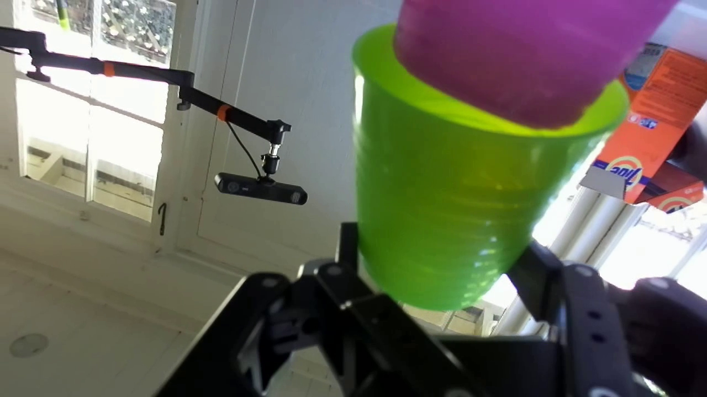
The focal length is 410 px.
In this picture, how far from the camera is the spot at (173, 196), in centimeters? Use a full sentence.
Looking through the camera, the spot at (173, 196) is about 158.5 cm away.

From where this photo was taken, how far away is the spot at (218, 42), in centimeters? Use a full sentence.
Looking through the camera, the spot at (218, 42) is about 134.9 cm away.

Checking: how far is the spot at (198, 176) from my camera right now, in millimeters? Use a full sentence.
The spot at (198, 176) lies at roughly 1567 mm from the camera.

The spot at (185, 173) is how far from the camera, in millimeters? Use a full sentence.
Looking through the camera, the spot at (185, 173) is about 1561 mm away.

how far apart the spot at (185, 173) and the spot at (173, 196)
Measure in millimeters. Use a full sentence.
As the crow flies, the spot at (185, 173) to the spot at (173, 196) is 107 mm.

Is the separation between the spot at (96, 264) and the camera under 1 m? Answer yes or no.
no

